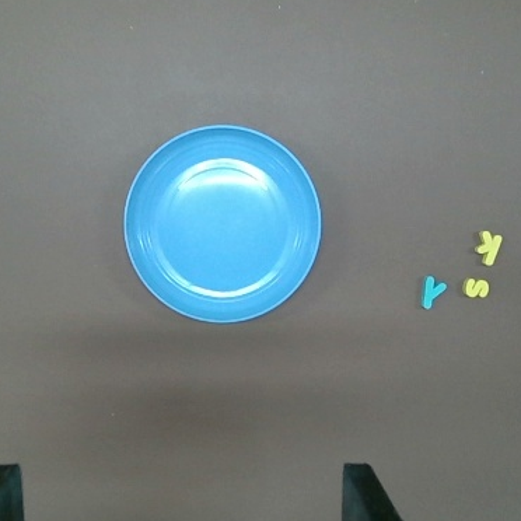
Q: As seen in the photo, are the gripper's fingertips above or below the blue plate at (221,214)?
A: In the photo, the gripper's fingertips are below the blue plate at (221,214).
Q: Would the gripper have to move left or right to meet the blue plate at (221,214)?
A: Right, that's it.
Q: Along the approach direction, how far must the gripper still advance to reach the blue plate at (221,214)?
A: Looks like 40.4 centimetres.
